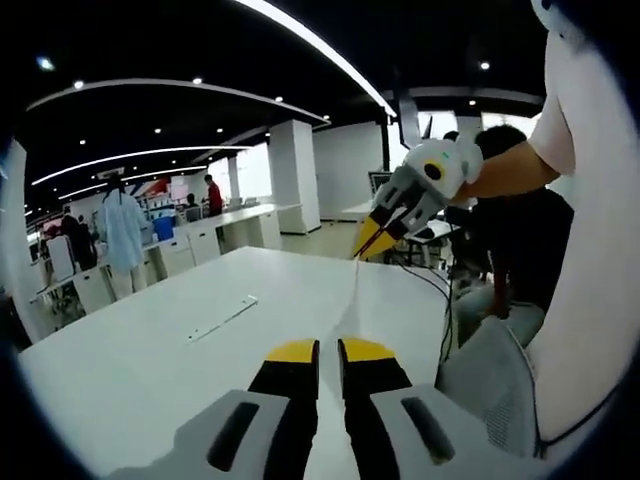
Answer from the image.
Depth reading at the surface at 218,276? Answer: 0.89 metres
Report the depth value at the surface at 436,254. Answer: 2.32 metres
which is deeper the surface at 280,229 or the surface at 258,94 Answer: The surface at 280,229
How far back from the lens is the surface at 451,159? Answer: 0.19 metres
